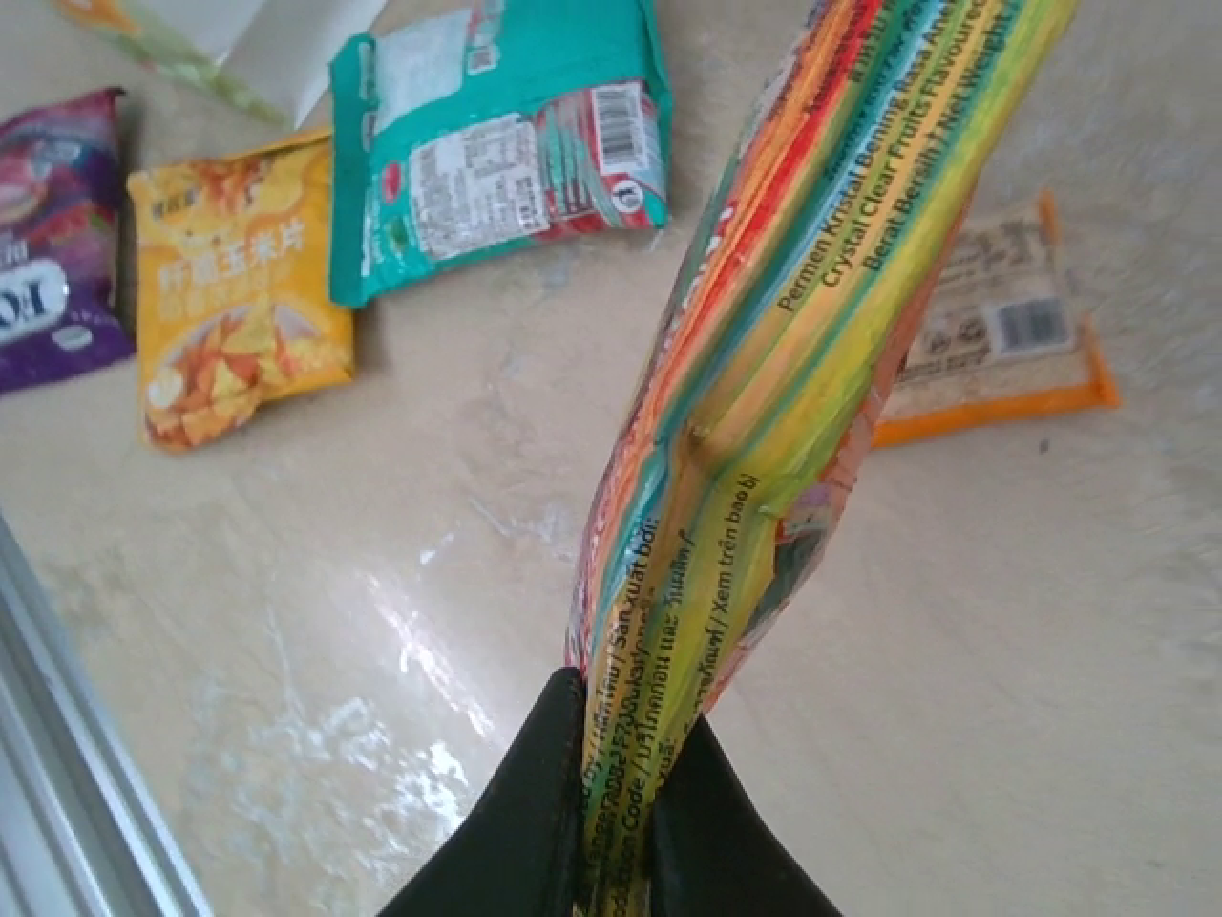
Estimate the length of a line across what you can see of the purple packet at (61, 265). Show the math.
Actual size ≈ 15.5 cm
Edges: (54, 106), (67, 377)
Size in the image = √((67 - 54)² + (377 - 106)²) = 271 px
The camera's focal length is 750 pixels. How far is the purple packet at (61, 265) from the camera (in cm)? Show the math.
Depth = focal length · actual size / size in the image = 750 · 15.5 / 271 = 42.9 cm
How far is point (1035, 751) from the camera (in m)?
0.232
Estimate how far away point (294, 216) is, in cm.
34.8
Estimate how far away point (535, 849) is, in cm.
5.4
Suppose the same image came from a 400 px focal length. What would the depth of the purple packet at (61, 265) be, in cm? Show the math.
Depth = focal length · actual size / size in the image = 400 · 15.5 / 271 = 22.9 cm
